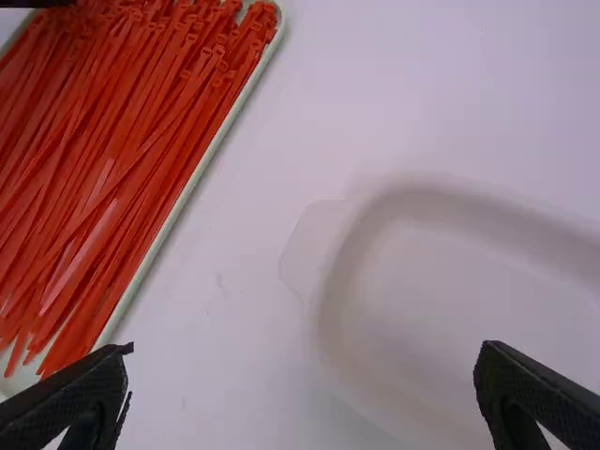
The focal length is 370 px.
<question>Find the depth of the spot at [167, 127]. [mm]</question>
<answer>298 millimeters</answer>
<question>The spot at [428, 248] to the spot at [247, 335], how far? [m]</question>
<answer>0.136 meters</answer>
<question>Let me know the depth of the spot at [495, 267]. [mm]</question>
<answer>238 millimeters</answer>
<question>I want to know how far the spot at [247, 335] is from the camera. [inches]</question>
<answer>9.8 inches</answer>
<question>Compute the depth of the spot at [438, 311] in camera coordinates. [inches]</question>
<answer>9.3 inches</answer>
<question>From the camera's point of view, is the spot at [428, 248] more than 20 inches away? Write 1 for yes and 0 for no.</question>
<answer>0</answer>
